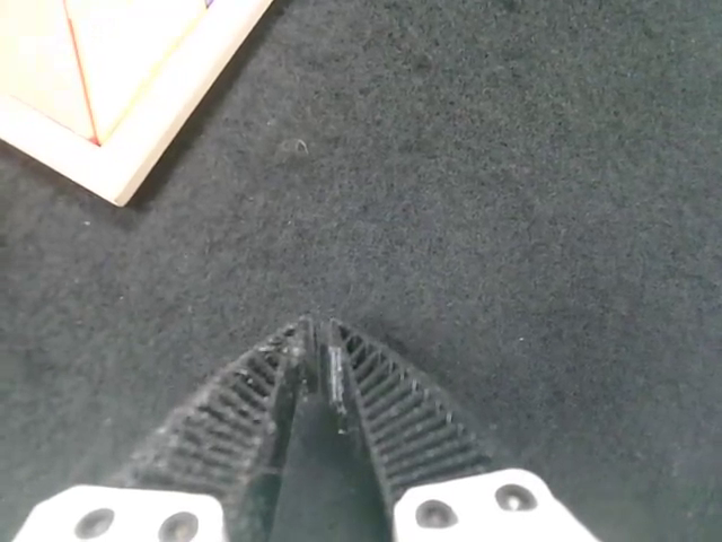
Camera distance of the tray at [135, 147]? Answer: 0.136 m.
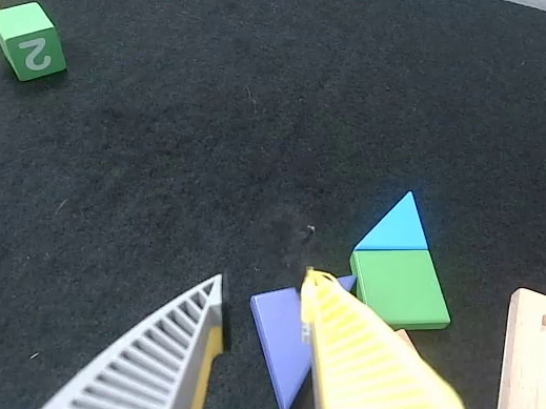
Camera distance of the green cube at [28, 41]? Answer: 0.251 m.
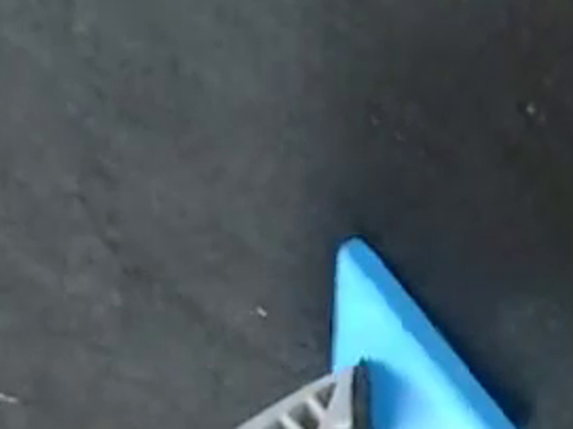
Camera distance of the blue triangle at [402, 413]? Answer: 0.115 m.
